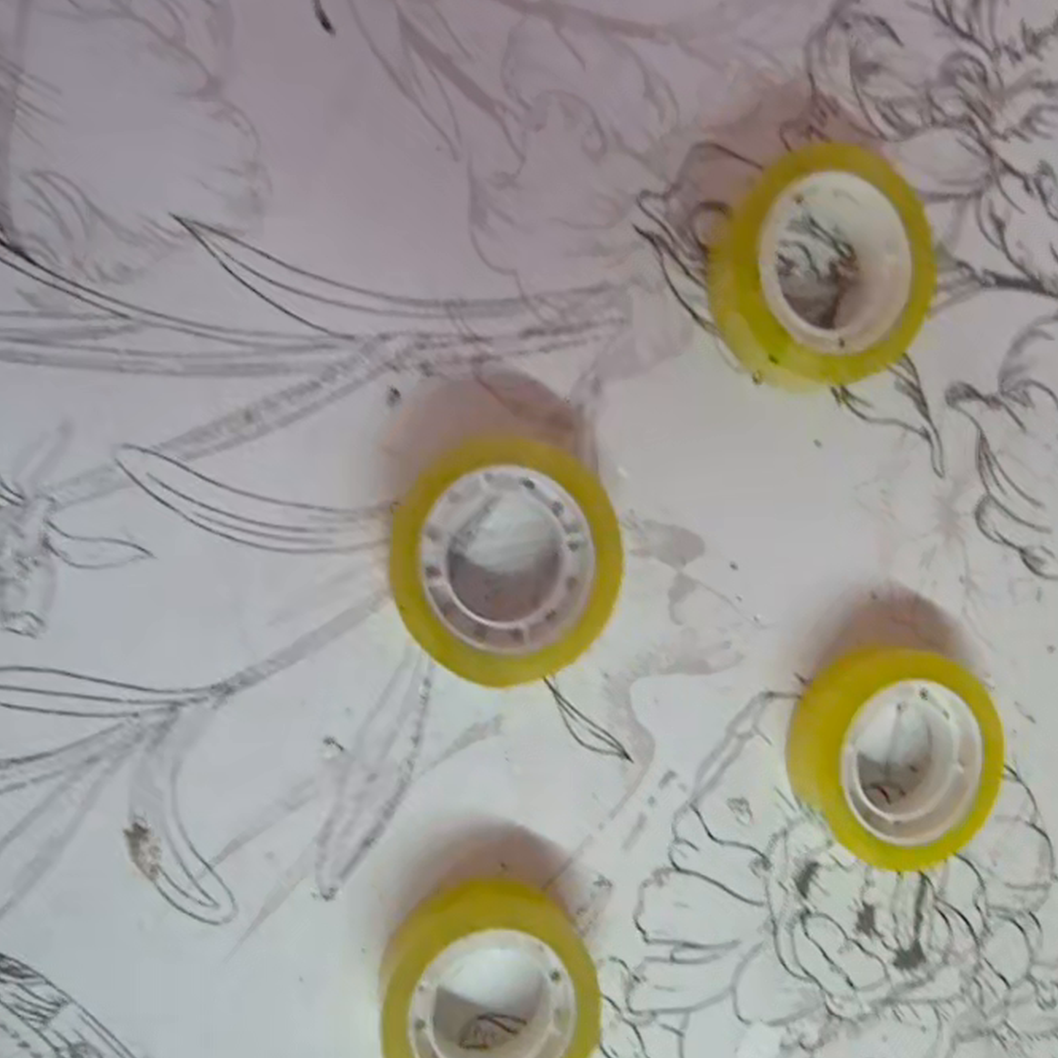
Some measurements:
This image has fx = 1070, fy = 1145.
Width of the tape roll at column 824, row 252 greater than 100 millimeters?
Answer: no
